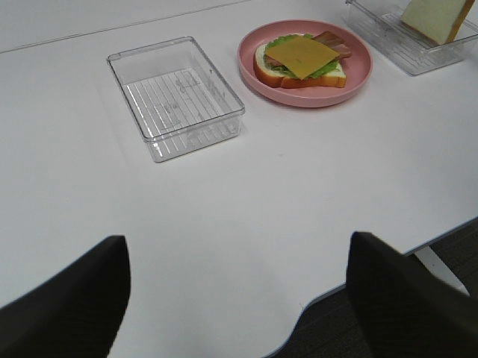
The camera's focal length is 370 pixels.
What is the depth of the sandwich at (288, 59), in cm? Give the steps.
Real span ≈ 13.6 cm
Opposite edges: (254, 60), (341, 59)
Span in the image = √((341 − 254)² + (60 − 59)²) = 87 px
Depth = focal length × real span ÷ span in the image = 370 × 13.6 ÷ 87 = 57.8 cm
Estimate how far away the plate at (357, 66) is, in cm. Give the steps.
Real span ≈ 20.3 cm
Opposite edges: (239, 63), (372, 63)
Span in the image = 372 − 239 = 133 px
Depth = focal length × real span ÷ span in the image = 370 × 20.3 ÷ 133 = 56.5 cm
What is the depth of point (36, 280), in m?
0.367
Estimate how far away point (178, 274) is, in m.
0.373
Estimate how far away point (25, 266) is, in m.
0.376
